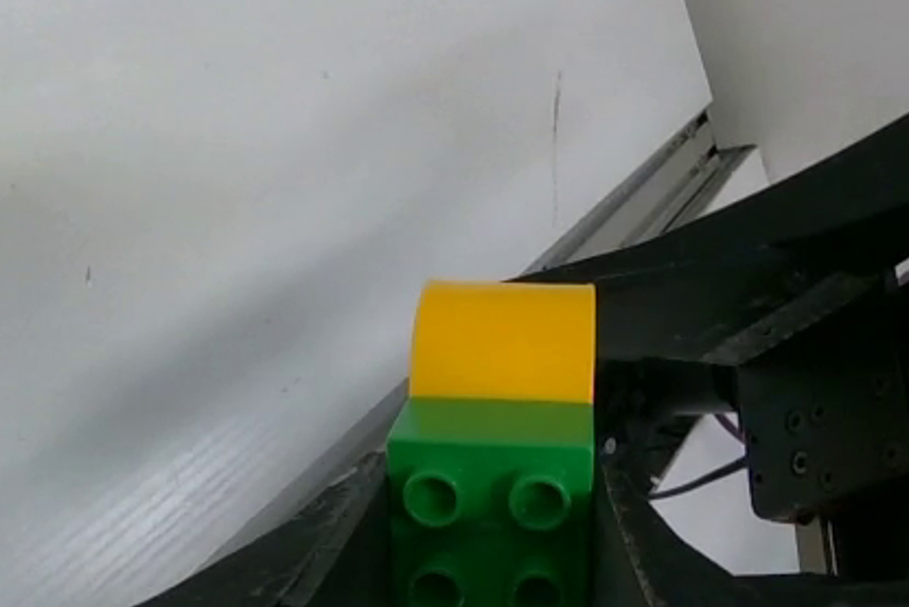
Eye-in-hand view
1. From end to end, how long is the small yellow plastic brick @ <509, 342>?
~3.1 centimeters
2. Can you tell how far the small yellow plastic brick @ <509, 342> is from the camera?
~15.0 centimeters
